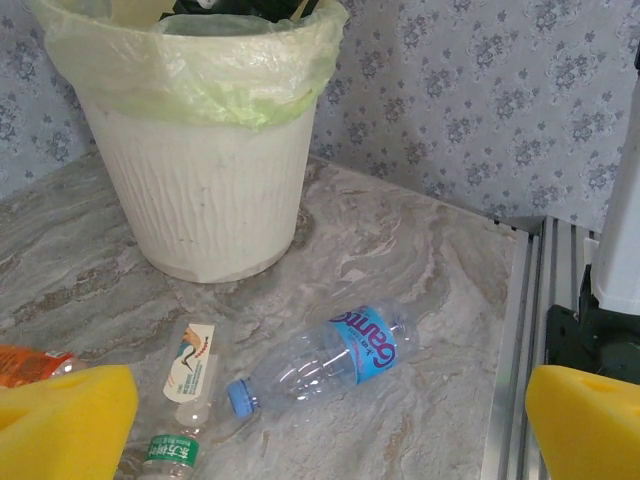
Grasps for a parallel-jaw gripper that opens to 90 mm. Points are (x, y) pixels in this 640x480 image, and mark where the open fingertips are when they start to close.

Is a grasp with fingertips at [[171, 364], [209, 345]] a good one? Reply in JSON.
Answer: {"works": false, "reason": "too_narrow"}

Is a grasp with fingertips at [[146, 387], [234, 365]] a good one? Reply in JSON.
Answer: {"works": true}

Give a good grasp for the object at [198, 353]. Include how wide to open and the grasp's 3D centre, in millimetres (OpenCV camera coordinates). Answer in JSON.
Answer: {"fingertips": [[150, 378], [227, 373]], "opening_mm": 71, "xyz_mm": [-130, 130, 374]}

